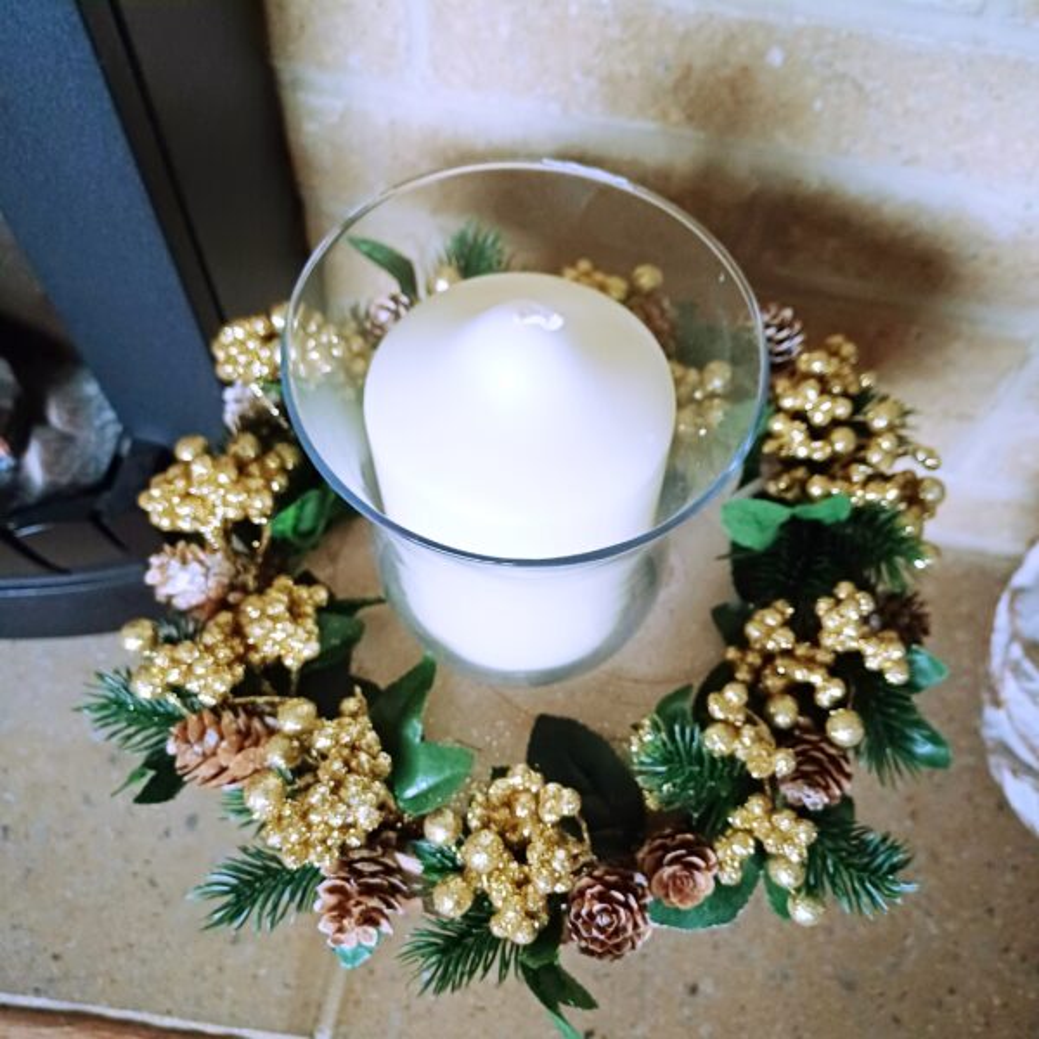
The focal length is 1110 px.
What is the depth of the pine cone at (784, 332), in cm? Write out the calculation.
Endpoints: (773, 303), (783, 367)
Physical span ≈ 2.9 cm
Span in the image = √((783 − 773)² + (367 − 303)²) = 65 px
Depth = focal length × physical span / span in the image = 1110 × 2.9 / 65 = 49.5 cm
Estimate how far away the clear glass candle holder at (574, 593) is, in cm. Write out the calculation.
Endpoints: (521, 160), (521, 683)
Physical span ≈ 22.0 cm
Span in the image = 683 − 160 = 523 px
Depth = focal length × physical span / span in the image = 1110 × 22.0 / 523 = 46.7 cm
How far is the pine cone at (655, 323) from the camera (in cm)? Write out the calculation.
Endpoints: (626, 297), (673, 354)
Physical span ≈ 3.3 cm
Span in the image = √((673 − 626)² + (354 − 297)²) = 74 px
Depth = focal length × physical span / span in the image = 1110 × 3.3 / 74 = 49.5 cm
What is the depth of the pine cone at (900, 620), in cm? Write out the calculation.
Endpoints: (906, 591), (906, 646)
Physical span ≈ 2.4 cm
Span in the image = 646 − 591 = 55 px
Depth = focal length × physical span / span in the image = 1110 × 2.4 / 55 = 48.4 cm
